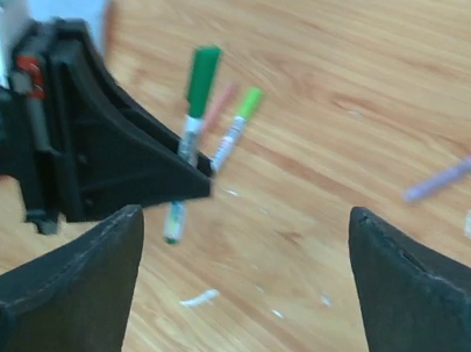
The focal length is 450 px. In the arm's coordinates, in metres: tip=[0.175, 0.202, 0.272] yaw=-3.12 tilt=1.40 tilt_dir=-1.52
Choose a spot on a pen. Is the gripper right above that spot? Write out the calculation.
Pen: at (465, 166)
Spot straight below the gripper: (292, 341)
Gap right in the picture ≈ 0.167 m
Gap up in the picture ≈ 0.146 m
Picture right, in the arm's axes = (cos(yaw), sin(yaw)) = (cos(-3.12), sin(-3.12)) = (-1.000, -0.022)
Picture up, in the arm's axes = (-sin(yaw), cos(yaw)) = (0.022, -1.000)
Move = gap right * picture right + gap up * picture up = 0.167 * (-1.000, -0.022) + 0.146 * (0.022, -1.000) = (-0.164, -0.150) m
Target = tip + move = (0.175, 0.202) + (-0.164, -0.150) = (0.011, 0.052) m
Length of the move = sqrt((-0.164)^2 + (-0.150)^2) = 0.222 m
Lined up (within 0.02 m)? 0.222 >= 0.02, so no
